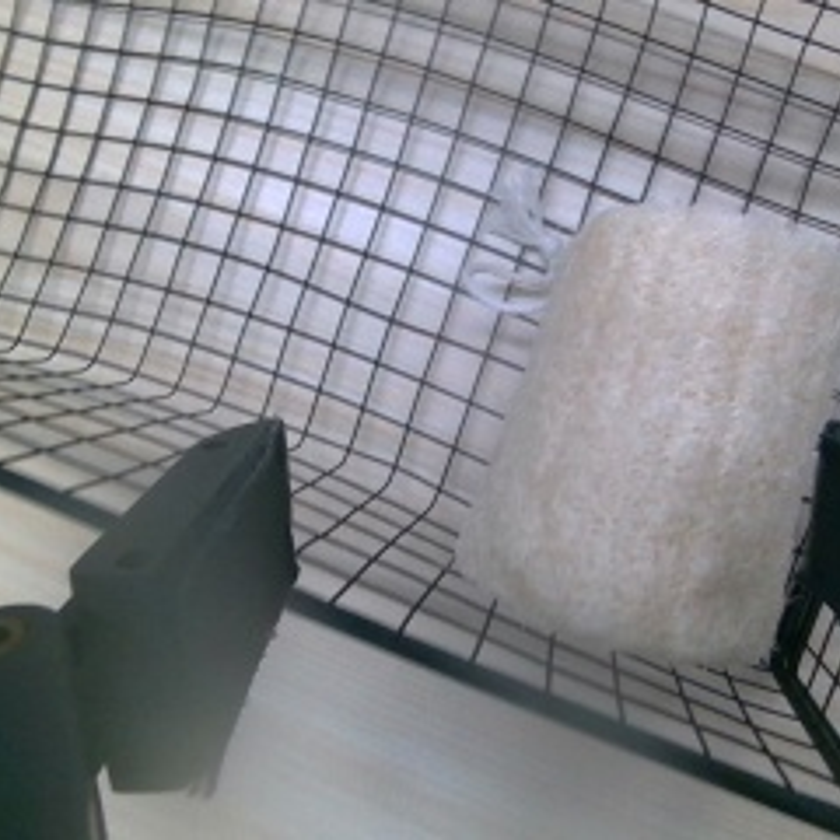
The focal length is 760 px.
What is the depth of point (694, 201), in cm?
19.1
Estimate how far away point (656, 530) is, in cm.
13.0
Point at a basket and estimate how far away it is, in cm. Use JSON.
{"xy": [110, 222], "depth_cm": 21.8}
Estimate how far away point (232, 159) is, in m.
0.211
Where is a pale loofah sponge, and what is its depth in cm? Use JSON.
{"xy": [628, 530], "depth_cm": 13.0}
